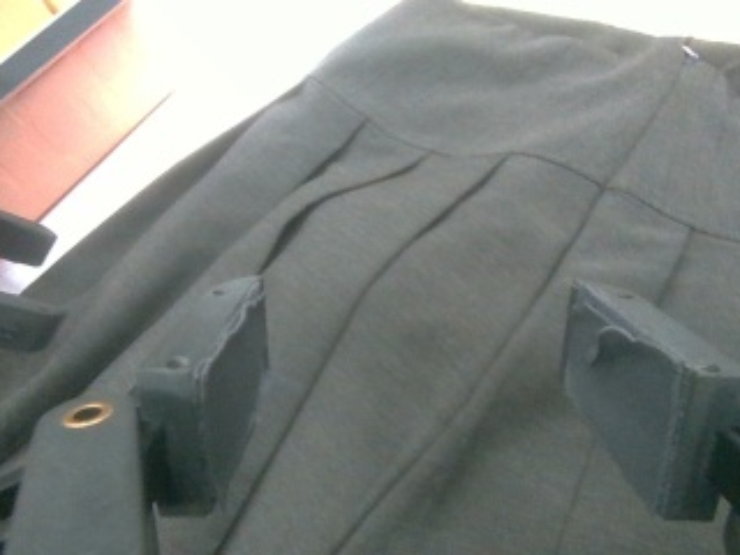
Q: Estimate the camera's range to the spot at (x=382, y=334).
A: 7 in
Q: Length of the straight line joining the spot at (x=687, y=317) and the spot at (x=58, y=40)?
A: 14 in
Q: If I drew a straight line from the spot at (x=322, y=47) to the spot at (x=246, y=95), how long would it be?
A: 3 in
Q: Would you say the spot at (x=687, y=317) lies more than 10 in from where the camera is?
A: no
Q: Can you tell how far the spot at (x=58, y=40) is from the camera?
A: 12 in
